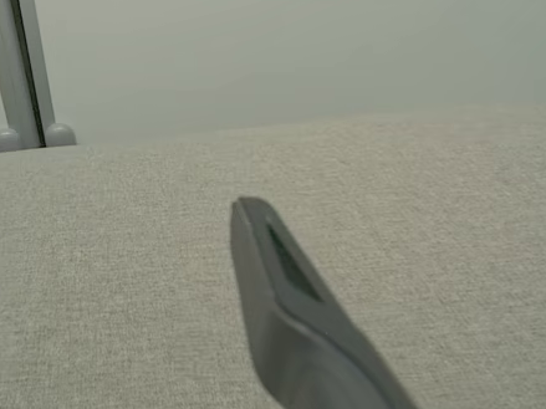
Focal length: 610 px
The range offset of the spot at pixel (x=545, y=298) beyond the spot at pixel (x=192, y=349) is 4.8 cm.
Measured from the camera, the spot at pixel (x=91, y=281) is 29.9 cm away.
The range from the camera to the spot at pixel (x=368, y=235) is 34.8 cm.
